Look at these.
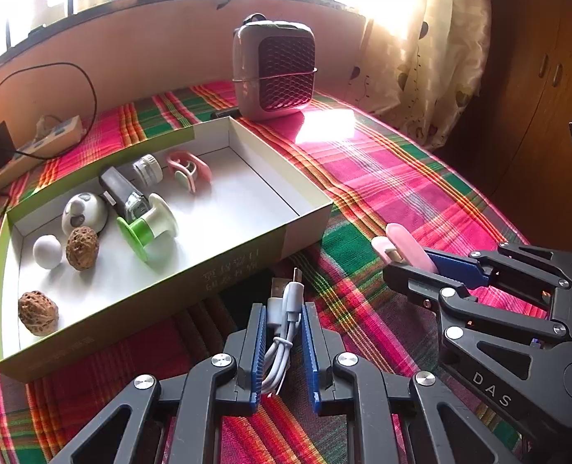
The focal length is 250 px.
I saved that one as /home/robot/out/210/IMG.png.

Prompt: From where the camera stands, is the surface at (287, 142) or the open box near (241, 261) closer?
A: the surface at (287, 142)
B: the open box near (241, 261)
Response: B

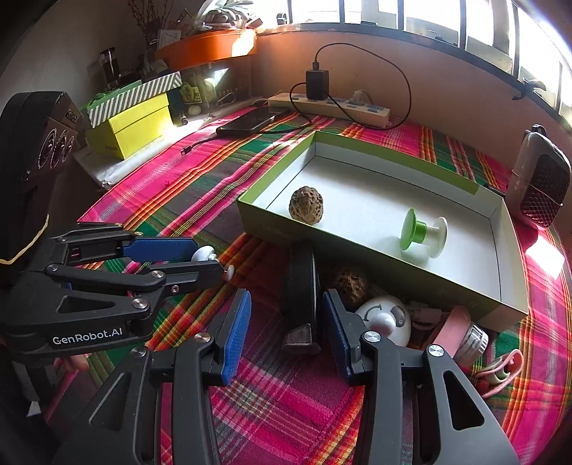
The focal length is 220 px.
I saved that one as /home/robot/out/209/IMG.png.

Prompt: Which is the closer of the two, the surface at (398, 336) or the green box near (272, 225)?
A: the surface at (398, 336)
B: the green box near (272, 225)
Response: A

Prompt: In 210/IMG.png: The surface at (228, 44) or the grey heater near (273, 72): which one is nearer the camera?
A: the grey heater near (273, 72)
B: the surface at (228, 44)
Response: A

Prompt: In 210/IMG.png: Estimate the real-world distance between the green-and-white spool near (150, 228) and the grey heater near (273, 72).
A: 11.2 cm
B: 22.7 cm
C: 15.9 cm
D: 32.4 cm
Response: B

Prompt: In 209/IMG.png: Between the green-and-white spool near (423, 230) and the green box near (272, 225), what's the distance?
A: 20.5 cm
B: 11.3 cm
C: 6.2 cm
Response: B

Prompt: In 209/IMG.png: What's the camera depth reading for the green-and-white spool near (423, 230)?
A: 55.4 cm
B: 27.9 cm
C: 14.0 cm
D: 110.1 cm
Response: C

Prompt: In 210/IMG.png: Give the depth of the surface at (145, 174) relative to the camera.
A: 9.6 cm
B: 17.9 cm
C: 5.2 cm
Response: B

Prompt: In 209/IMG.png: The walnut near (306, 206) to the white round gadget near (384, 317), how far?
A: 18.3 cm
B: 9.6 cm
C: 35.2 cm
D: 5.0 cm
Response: B

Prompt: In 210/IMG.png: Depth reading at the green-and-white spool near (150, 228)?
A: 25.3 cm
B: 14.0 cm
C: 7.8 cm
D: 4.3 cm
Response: B

